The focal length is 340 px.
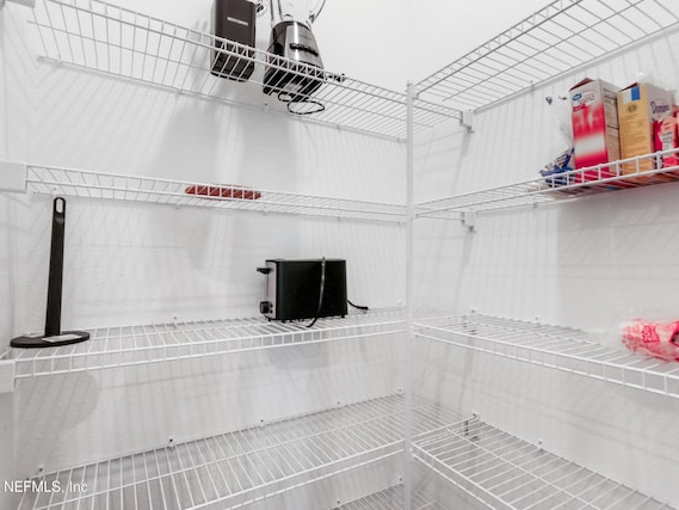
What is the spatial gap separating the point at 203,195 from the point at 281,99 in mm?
440

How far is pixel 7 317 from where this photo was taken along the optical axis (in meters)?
0.69

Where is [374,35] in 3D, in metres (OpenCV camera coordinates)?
(0.14, -0.92, 1.40)

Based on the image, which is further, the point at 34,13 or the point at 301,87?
the point at 301,87

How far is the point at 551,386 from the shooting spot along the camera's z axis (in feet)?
3.12

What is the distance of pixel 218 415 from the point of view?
3.39 ft

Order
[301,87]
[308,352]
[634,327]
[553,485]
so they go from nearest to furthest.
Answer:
[634,327] → [553,485] → [301,87] → [308,352]

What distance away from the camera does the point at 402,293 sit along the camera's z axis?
1474 mm

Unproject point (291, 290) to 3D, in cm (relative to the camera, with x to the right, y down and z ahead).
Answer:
(-14, 11, 101)

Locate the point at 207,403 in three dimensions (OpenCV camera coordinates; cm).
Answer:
(-40, 45, 101)

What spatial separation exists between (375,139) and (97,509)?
1.45 meters

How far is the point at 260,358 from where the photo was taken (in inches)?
43.9

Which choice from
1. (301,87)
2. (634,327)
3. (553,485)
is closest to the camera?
(634,327)

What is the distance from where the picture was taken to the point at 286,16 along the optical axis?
1020mm

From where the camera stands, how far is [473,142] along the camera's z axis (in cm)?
122

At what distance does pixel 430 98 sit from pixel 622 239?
0.87 metres

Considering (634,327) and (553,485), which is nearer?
(634,327)

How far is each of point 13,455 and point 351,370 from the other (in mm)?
962

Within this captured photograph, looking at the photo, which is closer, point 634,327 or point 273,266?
point 634,327

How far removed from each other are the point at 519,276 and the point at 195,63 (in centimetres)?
119

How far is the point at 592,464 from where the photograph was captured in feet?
2.81

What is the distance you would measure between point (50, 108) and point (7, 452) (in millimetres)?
799

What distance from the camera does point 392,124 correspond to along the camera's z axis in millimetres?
1376
